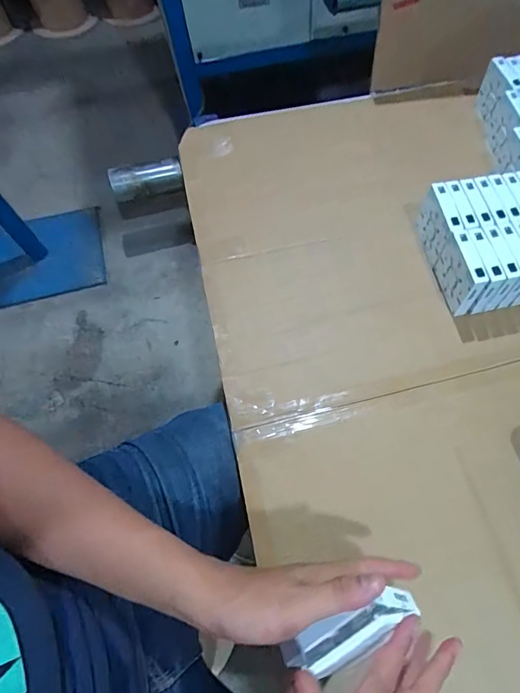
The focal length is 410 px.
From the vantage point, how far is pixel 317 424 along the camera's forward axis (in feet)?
1.775

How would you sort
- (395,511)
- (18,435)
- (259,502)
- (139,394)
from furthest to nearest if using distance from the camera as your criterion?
(139,394)
(395,511)
(259,502)
(18,435)

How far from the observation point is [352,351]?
0.577 metres

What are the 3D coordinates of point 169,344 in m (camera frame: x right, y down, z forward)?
(-0.293, 0.000, 1.443)

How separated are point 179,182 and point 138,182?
13.1 centimetres

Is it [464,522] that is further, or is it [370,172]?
[370,172]

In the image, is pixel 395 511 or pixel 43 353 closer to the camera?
pixel 395 511

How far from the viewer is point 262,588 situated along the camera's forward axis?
0.986 feet

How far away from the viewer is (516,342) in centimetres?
54.6

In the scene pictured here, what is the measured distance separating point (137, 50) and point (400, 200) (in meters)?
2.287

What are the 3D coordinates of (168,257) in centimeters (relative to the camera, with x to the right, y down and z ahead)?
(-33.0, -32.8, 161.7)

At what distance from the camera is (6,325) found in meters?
1.567

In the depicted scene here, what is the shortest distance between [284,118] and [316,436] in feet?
2.005

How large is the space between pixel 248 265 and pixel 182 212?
109.0 cm

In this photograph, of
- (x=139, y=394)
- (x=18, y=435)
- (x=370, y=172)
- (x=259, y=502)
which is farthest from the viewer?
(x=139, y=394)

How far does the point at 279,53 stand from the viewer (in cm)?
140.5

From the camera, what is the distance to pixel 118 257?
1.572 m

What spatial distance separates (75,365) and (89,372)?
5.6cm

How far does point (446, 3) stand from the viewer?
2.309ft

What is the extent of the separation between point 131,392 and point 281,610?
1.195 metres

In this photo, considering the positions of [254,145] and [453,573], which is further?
[254,145]

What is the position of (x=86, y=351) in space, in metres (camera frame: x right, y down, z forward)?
(-0.572, 0.025, 1.469)

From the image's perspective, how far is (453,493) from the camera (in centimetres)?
52.5
